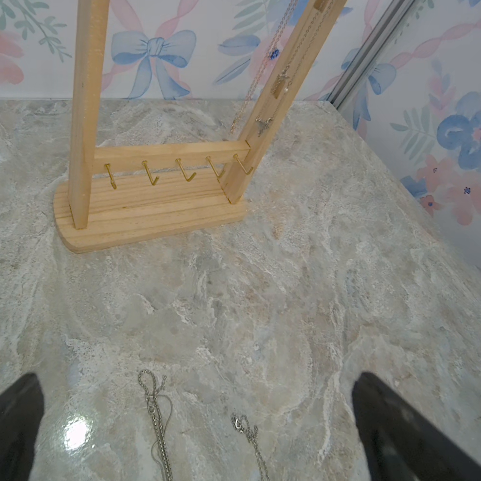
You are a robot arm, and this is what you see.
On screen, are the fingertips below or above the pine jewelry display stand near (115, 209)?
below

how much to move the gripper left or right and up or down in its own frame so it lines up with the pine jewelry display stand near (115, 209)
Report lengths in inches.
left by 4.0 in, then down by 3.8 in

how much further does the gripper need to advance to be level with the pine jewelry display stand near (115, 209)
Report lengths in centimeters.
27.9 cm

